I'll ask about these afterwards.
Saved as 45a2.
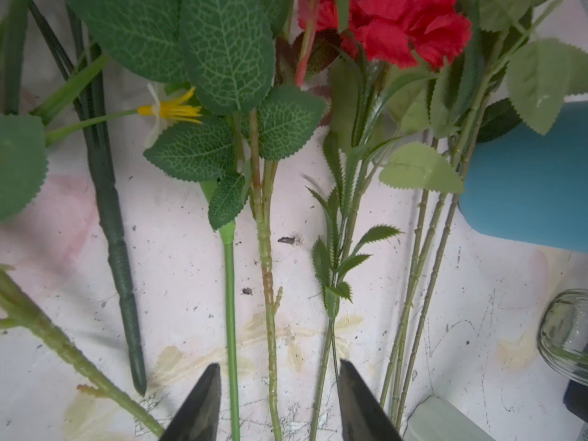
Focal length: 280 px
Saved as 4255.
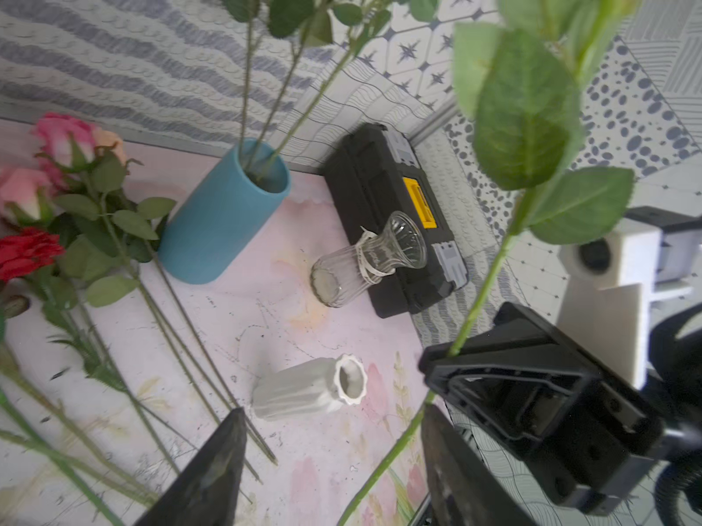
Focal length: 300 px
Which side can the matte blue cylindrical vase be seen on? Left
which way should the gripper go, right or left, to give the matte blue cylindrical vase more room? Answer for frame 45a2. Left
